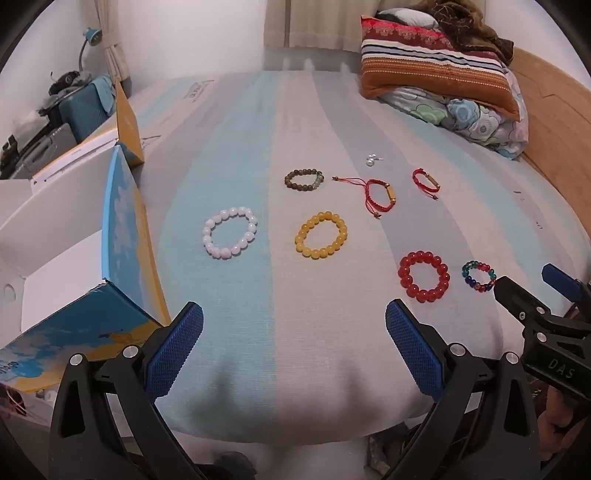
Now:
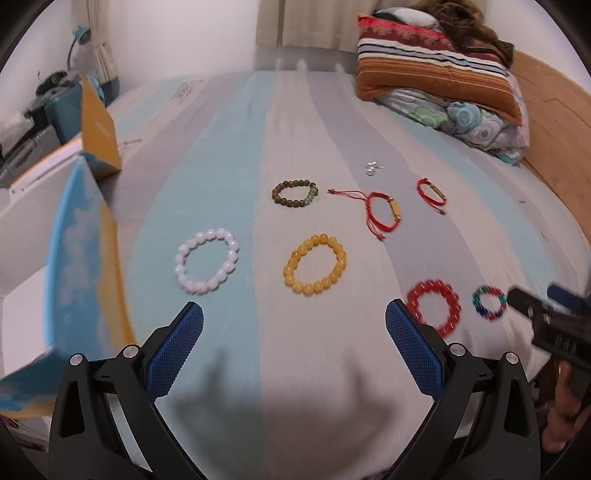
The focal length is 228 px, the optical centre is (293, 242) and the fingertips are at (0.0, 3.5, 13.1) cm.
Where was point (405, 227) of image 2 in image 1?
[399, 208]
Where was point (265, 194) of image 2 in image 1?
[278, 180]
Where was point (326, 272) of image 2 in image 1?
[330, 241]
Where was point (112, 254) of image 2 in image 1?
[144, 230]
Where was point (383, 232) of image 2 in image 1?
[380, 211]
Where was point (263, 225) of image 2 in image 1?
[277, 205]
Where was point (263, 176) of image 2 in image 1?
[275, 165]
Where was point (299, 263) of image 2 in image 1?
[308, 234]
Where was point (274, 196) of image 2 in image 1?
[287, 182]
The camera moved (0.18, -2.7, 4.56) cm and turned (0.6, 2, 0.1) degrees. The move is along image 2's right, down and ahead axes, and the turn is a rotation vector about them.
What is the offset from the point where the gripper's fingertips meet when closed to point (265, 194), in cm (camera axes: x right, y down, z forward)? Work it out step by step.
Same point in image 1: (278, 180)
Lens distortion: too large to triangulate
Estimated depth ≈ 28.9 cm
Right of the camera = (x - centre x) · depth / focal length = (265 - 293) · 28.9 / 228 = -3.5 cm
Down from the camera = (y - centre y) · depth / focal length = (194 - 242) · 28.9 / 228 = -6.1 cm
Offset = (right, down, depth) - fingertips = (-3.5, -6.1, 28.9) - (0.0, 3.5, 13.1) = (-3.5, -9.6, 15.8) cm
Between the fingers? no
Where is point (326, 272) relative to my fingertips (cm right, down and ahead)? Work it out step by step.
Same point in image 1: (330, 241)
Lens distortion: small
With the camera's turn undone = (330, 241) rotated by (-0.6, -2, -0.1) degrees = (322, 243)
Parallax in y = 243 - 272 = -29 px
Pixels from centre = 243 - 242 = 1 px
Depth = (focal length · move down - pixels from centre · move ahead) / parallax = (228 · (-2.7) - 1 · 4.56) / (-29) = (-615.6 - 4.56) / (-29) = -620.16 / (-29) = 21.4 cm
Right of the camera = (x - centre x) · depth / focal length = (326 - 293) · 21.4 / 228 = 3.1 cm
Down from the camera = (y - centre y) · depth / focal length = (272 - 242) · 21.4 / 228 = 2.8 cm
Offset = (right, down, depth) - fingertips = (3.1, 2.8, 21.4) - (0.0, 3.5, 13.1) = (3.1, -0.7, 8.3) cm
Between the fingers? no
